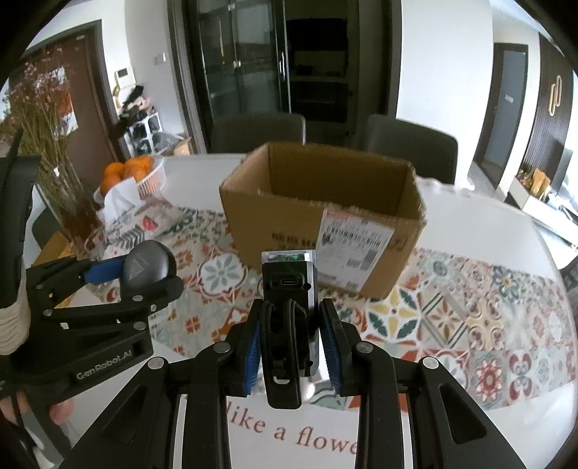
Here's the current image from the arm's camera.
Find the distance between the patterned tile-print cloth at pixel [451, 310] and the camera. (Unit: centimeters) roughly 28.0cm
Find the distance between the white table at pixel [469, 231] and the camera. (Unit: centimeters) roughly 39.7cm
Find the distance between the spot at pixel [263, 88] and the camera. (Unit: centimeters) roughly 128.1cm
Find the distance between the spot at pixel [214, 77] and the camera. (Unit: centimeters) roughly 125.9cm
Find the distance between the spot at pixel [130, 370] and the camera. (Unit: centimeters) roughly 23.4cm
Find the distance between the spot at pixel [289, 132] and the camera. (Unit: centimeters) roughly 64.5cm
